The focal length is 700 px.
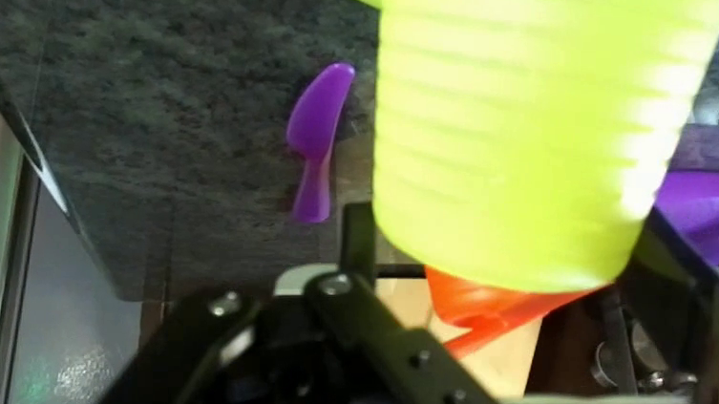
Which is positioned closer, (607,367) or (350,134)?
(350,134)

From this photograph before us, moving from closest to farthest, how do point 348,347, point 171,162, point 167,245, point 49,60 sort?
point 348,347, point 49,60, point 171,162, point 167,245

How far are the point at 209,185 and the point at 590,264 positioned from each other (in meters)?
0.285

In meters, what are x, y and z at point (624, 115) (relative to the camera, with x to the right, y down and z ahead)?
(0.047, -0.016, 0.123)

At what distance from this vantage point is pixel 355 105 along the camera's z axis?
307 millimetres

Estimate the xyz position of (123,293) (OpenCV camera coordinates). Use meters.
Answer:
(-0.206, 0.080, 0.622)

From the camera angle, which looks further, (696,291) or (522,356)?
(522,356)

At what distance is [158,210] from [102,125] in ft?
0.378

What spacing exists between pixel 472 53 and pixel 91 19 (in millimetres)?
170

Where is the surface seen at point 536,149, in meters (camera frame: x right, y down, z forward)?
(0.032, -0.010, 0.125)

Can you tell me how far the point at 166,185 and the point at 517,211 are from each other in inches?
11.49

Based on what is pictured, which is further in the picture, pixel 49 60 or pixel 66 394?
pixel 66 394

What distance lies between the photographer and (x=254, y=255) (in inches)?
20.51

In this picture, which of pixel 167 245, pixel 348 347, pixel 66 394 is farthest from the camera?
pixel 66 394

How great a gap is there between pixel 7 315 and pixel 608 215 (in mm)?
688

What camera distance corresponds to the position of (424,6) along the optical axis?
12.5cm

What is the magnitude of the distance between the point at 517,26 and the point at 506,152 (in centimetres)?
2.3

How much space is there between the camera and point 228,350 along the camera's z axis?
0.104 metres

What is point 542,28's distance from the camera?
11.5 cm

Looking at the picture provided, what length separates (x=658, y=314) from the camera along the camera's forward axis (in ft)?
0.477

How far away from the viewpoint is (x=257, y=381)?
0.380 feet

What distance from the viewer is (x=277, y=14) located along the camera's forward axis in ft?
0.796

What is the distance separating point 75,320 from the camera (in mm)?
749
